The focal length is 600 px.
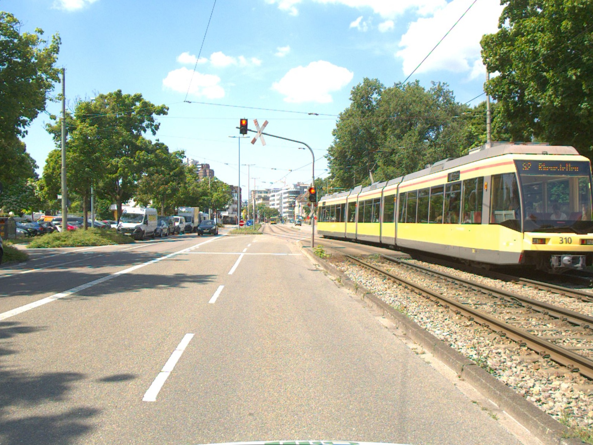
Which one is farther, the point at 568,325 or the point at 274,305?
the point at 274,305

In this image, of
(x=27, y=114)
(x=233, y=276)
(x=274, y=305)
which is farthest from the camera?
(x=27, y=114)

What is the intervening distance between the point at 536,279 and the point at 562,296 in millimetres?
4047

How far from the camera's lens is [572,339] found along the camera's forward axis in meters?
8.32

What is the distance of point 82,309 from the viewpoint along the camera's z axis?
10.0m

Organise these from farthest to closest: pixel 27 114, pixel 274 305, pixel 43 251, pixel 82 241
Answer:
pixel 82 241
pixel 43 251
pixel 27 114
pixel 274 305

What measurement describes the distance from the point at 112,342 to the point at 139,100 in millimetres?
45796

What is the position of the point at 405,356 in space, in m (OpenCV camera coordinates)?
(1.26, 1.48, 7.00)

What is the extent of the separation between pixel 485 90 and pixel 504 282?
51.8 ft

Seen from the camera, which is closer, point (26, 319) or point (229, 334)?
point (229, 334)

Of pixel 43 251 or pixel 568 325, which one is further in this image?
pixel 43 251

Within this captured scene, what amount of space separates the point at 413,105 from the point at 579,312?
62544mm

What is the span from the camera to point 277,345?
290 inches

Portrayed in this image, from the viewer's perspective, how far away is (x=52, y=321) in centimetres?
900

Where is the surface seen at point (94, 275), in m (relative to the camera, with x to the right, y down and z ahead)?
(-5.55, 1.38, 16.33)

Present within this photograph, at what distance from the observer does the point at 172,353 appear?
681 centimetres

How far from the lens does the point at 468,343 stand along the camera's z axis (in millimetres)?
7872

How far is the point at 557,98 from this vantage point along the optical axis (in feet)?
73.7

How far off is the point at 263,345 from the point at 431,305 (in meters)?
5.03

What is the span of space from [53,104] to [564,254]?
20970 mm

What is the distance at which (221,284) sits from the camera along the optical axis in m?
14.2

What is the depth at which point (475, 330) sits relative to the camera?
8863 mm

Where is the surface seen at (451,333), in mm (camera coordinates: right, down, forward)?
(2188, 1494, 8518)
